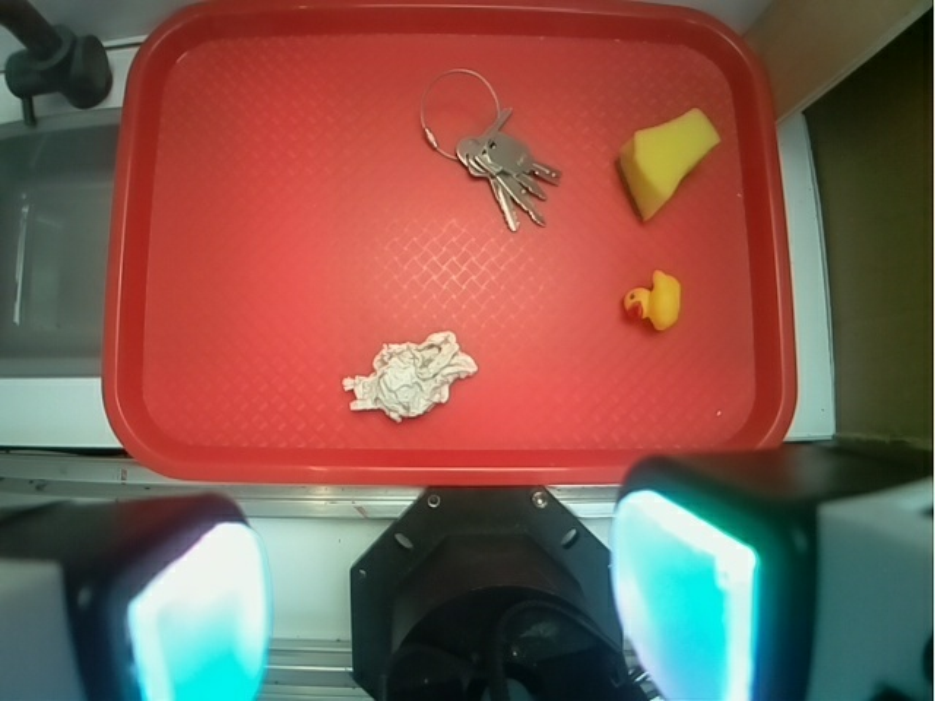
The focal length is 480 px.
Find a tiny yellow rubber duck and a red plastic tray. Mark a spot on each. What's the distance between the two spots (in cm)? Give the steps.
Tiny yellow rubber duck: pixel (655, 301), depth: about 27.1 cm
Red plastic tray: pixel (146, 219), depth: about 29.0 cm
Difference across the image: about 30.9 cm
Depth difference = 29.0 - 27.1 = 1.9 cm
Total distance = sqrt(difference across the image^2 + depth difference^2) = sqrt(30.9^2 + 1.9^2) = 31.0 cm
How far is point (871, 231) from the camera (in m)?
0.27
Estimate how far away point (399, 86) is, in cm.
30.0
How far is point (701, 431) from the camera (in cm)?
29.2
